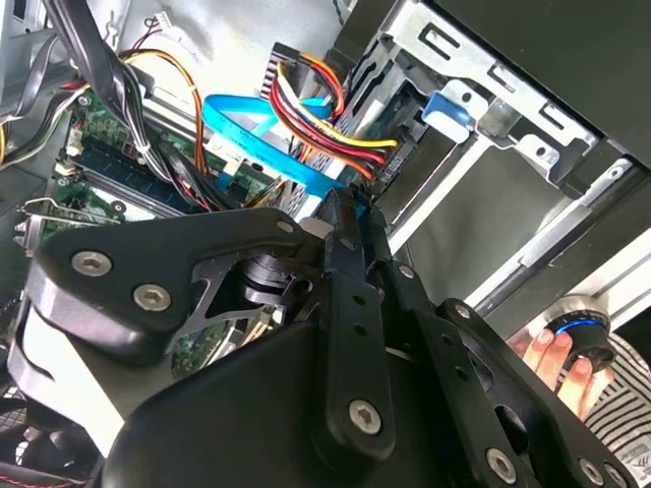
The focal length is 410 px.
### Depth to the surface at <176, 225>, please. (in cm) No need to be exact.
9 centimetres

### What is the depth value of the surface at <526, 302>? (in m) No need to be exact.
0.17 metres

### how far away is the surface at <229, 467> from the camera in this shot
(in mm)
53 millimetres

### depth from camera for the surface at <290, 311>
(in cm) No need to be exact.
11 centimetres

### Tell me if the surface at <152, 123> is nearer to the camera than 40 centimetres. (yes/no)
Yes

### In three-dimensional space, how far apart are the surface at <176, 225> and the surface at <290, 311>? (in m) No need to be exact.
0.04 metres

